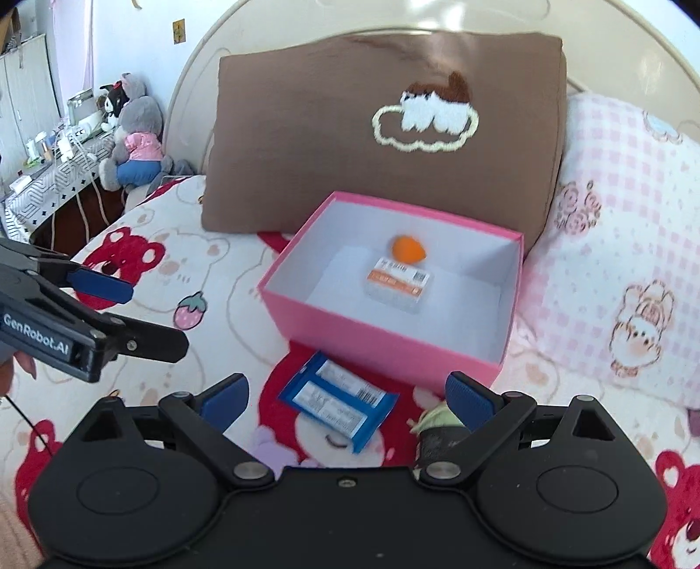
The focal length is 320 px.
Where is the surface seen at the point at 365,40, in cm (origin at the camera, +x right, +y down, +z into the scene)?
(3.1, -40.0, 37.9)

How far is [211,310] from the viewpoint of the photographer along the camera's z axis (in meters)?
0.467

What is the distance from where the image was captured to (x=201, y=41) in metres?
0.538

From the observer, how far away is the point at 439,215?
398mm

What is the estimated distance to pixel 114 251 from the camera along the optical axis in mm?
567

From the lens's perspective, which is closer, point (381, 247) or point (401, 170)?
point (401, 170)

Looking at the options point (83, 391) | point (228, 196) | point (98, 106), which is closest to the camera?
point (83, 391)

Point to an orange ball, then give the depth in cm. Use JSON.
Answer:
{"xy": [408, 250], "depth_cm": 44.3}

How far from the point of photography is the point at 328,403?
1.131 ft

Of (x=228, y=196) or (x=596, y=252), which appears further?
(x=228, y=196)

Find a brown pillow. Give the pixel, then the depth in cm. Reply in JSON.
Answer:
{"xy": [385, 145], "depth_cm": 39.7}

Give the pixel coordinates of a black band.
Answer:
[436,442]

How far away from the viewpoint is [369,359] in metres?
0.361

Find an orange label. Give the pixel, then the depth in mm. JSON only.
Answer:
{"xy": [397, 283], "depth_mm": 423}

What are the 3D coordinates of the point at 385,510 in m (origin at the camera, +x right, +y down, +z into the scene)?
(0.007, 0.036, 0.048)

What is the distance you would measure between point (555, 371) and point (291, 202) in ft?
1.499

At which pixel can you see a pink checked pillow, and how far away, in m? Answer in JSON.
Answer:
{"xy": [621, 262], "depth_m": 0.291}

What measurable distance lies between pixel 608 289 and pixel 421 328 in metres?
0.254

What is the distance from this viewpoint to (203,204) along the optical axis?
1.888 ft

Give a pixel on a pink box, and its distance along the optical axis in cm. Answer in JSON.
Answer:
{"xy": [376, 333], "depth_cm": 30.9}

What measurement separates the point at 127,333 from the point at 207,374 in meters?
0.238

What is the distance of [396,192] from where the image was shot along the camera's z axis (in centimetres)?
42.2

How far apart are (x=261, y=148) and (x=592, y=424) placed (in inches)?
21.10
